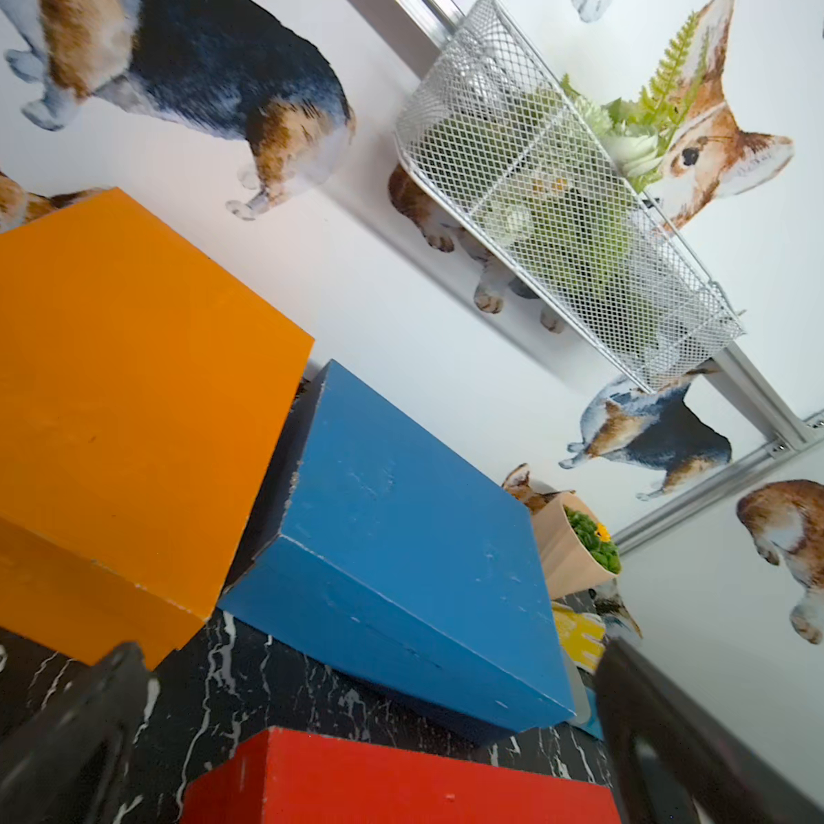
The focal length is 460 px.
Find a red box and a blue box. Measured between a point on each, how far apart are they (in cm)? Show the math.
Red box: pixel (294, 778), depth ≈ 24.3 cm
Blue box: pixel (385, 569), depth ≈ 38.0 cm
Gap across the image ≈ 7.7 cm
Depth gap = 38.0 − 24.3 = 13.7 cm
Total distance = √(gap across the image² + depth gap²) = √(7.7² + 13.7²) = 15.7 cm
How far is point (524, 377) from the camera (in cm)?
67.3
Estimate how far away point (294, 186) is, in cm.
49.1
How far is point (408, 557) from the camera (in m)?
0.405
